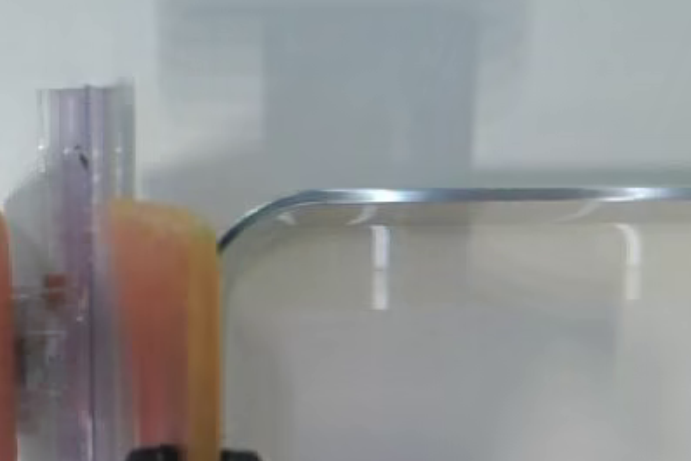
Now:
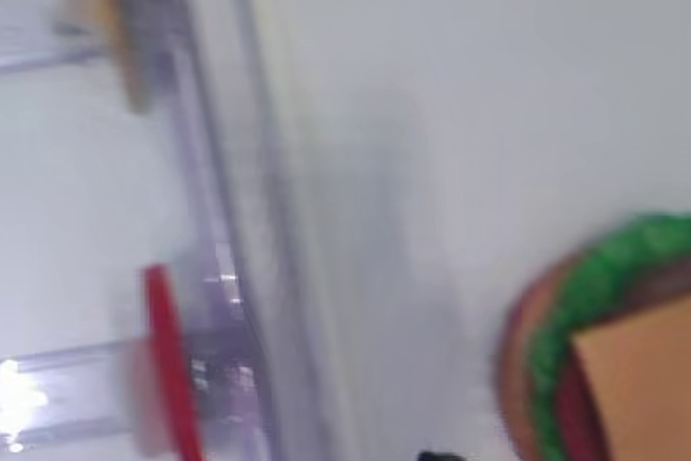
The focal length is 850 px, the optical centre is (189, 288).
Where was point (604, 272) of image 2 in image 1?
out of view
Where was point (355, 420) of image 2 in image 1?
out of view
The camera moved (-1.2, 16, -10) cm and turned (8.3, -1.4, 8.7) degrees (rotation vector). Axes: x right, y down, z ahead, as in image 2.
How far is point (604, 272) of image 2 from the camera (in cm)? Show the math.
In image 1: out of view, so can't triangulate
Depth by eye ≈ 30.0 cm
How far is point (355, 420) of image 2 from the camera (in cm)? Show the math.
In image 1: out of view, so can't triangulate
Depth by eye ≈ 32.8 cm
